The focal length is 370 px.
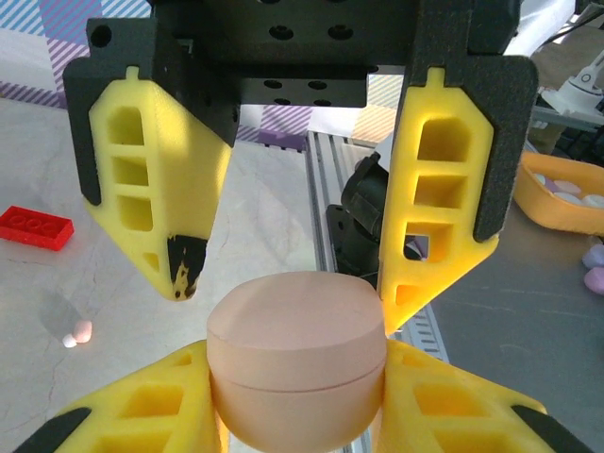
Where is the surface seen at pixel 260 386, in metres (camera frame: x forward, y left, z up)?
(0.065, 0.006, -0.028)

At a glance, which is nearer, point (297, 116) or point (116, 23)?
point (116, 23)

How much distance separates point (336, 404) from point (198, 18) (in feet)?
0.34

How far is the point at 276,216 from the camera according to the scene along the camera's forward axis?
517 millimetres

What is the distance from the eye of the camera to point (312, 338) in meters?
0.07

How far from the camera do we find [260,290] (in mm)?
89

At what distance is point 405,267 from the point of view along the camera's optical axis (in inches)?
3.52

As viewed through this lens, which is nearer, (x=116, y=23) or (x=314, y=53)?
(x=116, y=23)

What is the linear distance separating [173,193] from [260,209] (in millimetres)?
414

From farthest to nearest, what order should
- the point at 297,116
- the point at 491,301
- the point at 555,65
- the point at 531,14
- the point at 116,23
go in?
the point at 555,65 → the point at 297,116 → the point at 491,301 → the point at 531,14 → the point at 116,23

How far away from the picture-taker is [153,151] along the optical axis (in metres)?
0.10

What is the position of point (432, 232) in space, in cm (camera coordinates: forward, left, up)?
(9.5, -3.5, -0.1)

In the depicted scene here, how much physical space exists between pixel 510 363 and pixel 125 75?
19.35 inches

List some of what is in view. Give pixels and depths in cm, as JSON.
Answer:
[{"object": "red brick", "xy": [33, 227], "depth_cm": 38.1}, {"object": "pale pink pebble-shaped charging case", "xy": [297, 362], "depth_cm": 6.3}]

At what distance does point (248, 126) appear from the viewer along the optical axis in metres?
0.70

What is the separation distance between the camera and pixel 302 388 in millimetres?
64

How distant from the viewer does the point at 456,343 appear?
0.44 m

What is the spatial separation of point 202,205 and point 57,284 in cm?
32.8
